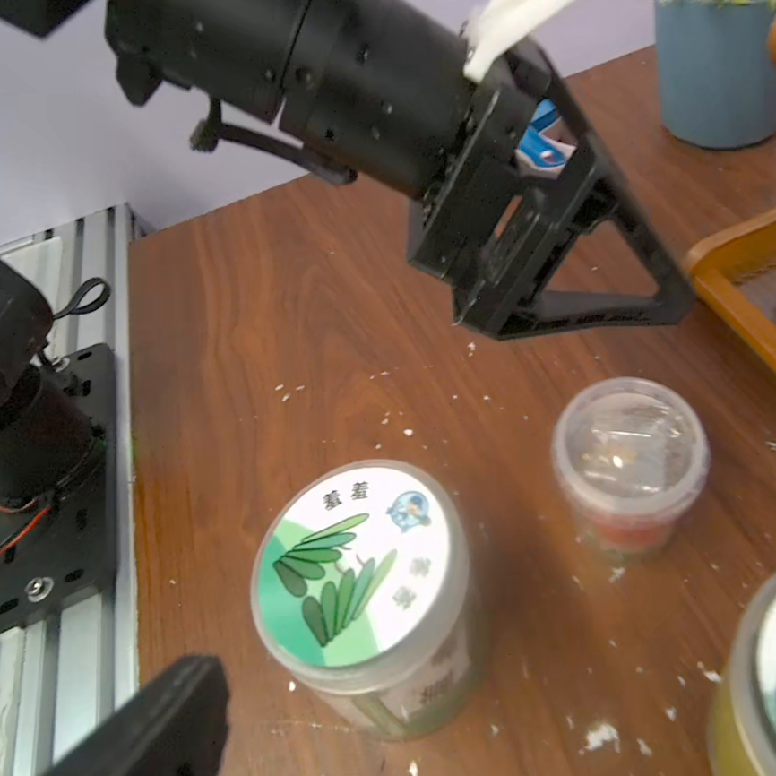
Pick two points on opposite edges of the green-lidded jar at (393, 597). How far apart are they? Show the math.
Physical size: about 8.5 cm
Edges: (256, 625), (473, 582)
Apparent size = sqrt((473 - 256)^2 + (625 - 582)^2) = 221 px
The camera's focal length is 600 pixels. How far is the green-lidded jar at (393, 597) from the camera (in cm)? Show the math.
Depth = focal length * physical size / apparent size = 600 * 8.5 / 221 = 23.1 cm
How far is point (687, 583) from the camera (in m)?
0.306
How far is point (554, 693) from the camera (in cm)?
28.1
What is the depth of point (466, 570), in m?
0.247
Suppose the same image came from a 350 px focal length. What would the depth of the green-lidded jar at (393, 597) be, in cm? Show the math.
Depth = focal length * physical size / apparent size = 350 * 8.5 / 221 = 13.5 cm
